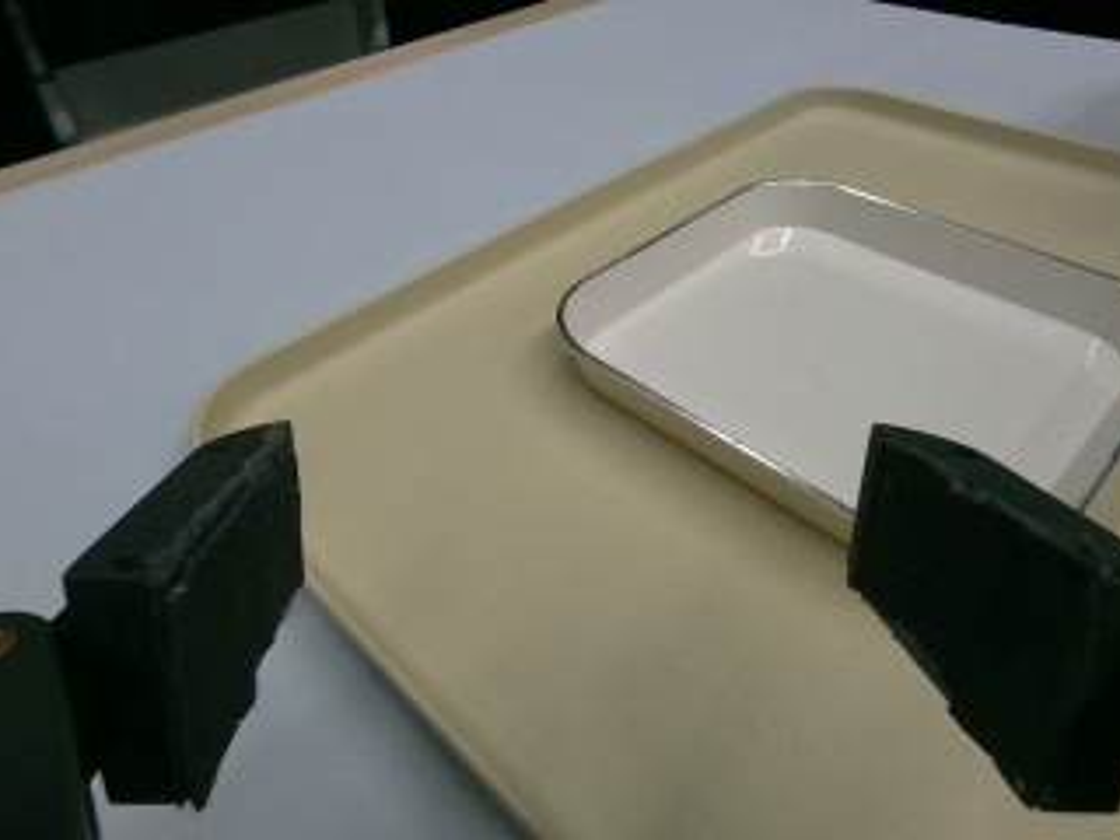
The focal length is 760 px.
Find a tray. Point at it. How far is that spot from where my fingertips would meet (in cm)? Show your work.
Where the fingertips would meet: pixel (576, 470), depth ≈ 11.4 cm
Tray: pixel (817, 316), depth ≈ 27.4 cm
Ahead = object depth - fingertip depth = 27.4 - 11.4 = 16.0 cm
Right of the fingertips ≈ 10.1 cm
Down from the fingertips ≈ -4.5 cm
Distance = √(ahead² + right² + down²) = √(16.0² + 10.1² + (-4.5)²) = 19.4 cm
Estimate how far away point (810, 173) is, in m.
0.354
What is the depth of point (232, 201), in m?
0.363
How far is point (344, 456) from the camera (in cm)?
23.0
